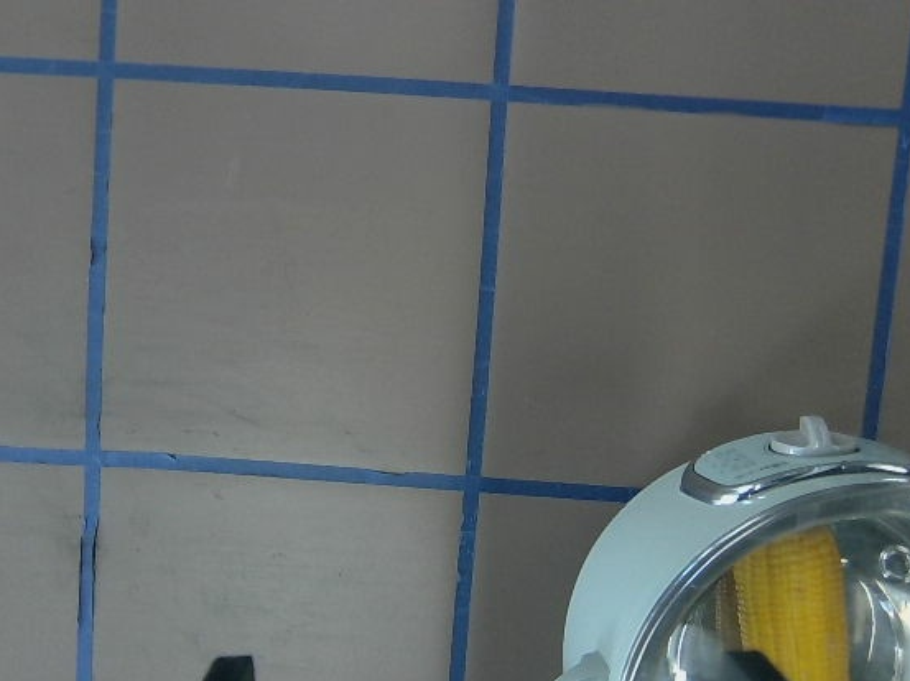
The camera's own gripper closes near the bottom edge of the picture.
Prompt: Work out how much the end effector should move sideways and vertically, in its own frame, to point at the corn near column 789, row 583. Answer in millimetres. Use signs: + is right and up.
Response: (169, -58)

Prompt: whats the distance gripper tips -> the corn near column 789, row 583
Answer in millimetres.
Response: 277

